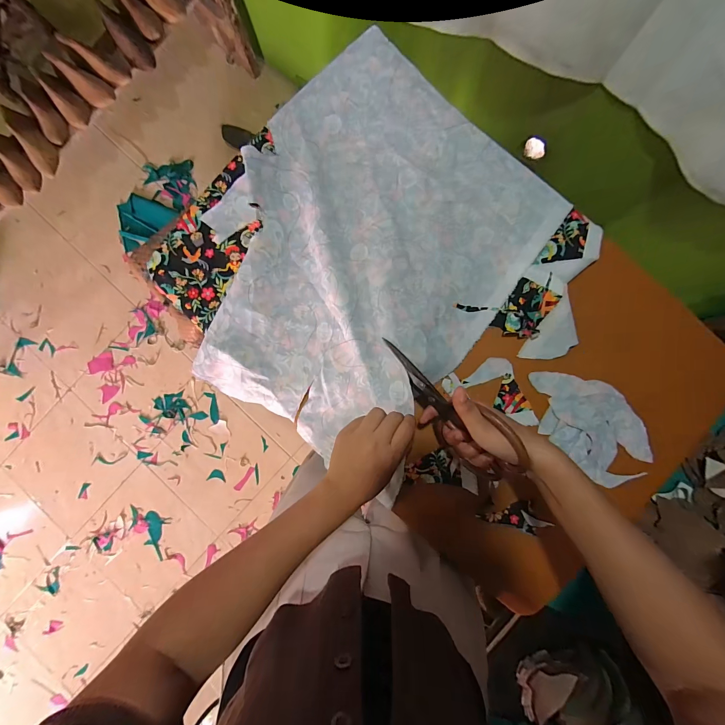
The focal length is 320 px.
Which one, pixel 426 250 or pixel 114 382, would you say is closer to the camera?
pixel 426 250

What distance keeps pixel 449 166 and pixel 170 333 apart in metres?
1.119

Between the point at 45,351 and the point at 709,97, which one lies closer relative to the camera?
the point at 709,97

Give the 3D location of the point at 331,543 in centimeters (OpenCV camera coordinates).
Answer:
(-4.2, 24.9, 43.7)

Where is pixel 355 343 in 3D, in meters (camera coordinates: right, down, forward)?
(-0.009, -0.025, 0.408)

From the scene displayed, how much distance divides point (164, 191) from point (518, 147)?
1192mm

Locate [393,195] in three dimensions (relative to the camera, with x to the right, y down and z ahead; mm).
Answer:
(44, -236, 448)

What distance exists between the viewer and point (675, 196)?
55.3 cm

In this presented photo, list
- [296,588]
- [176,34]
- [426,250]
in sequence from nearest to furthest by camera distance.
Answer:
1. [296,588]
2. [426,250]
3. [176,34]

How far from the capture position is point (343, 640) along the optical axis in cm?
23.4

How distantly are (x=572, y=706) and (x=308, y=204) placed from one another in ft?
2.772

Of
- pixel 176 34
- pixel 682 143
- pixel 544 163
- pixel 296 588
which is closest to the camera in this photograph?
pixel 296 588

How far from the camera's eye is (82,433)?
117.8 centimetres

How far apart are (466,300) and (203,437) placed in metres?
1.090

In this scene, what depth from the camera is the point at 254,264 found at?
43.5 cm

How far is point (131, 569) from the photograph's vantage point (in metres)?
1.152

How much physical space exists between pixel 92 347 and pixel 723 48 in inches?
67.42

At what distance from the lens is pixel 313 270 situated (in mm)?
451

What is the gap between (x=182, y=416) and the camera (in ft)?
3.847

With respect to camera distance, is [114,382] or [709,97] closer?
[709,97]

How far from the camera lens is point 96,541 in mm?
1152

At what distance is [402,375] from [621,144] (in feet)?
2.135

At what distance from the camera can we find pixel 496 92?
692mm
